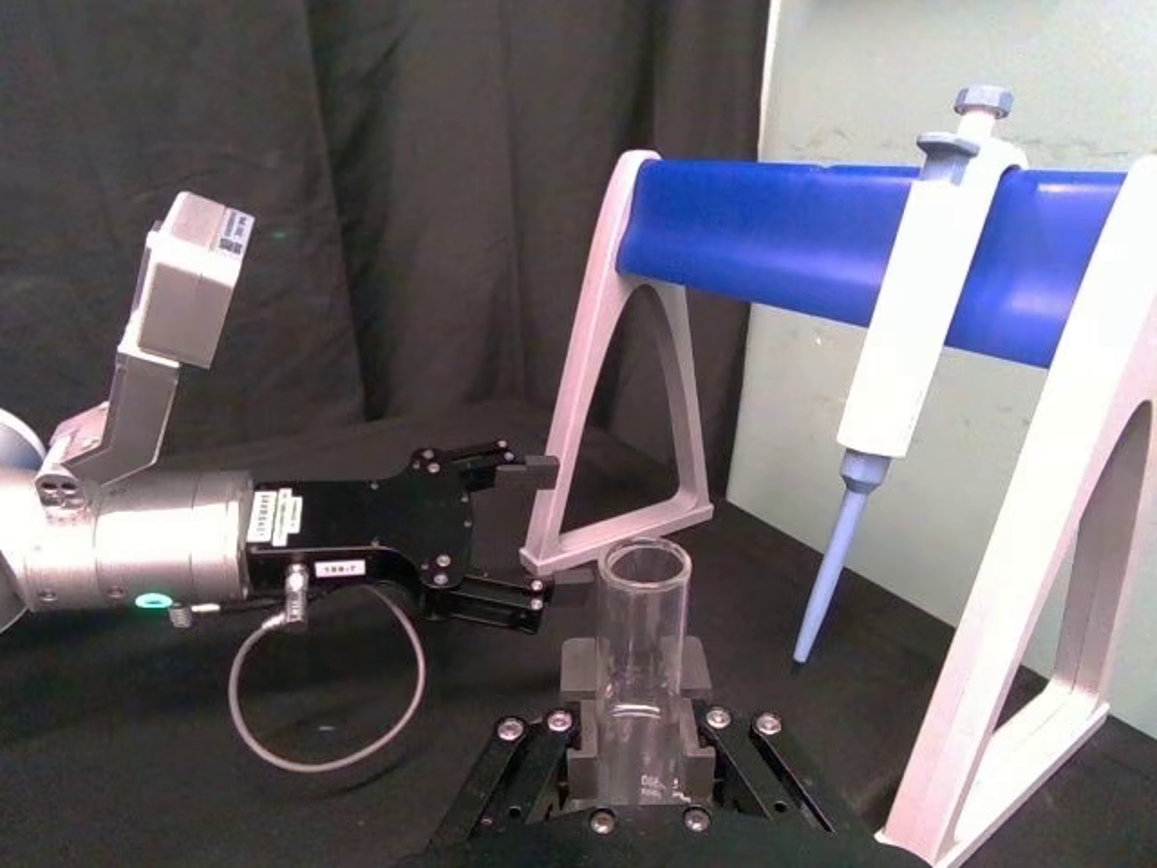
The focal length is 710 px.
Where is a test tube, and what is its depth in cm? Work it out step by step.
Position in the image: (624, 700)
Edges: (597, 670), (680, 670)
Size in pixels = 680 - 597 = 83 px
Actual size ≈ 1.6 cm
Depth = focal length * actual size / size in pixels = 710 * 1.6 / 83 = 13.7 cm
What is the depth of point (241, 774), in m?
0.341
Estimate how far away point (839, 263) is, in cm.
32.5
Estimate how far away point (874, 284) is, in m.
0.309
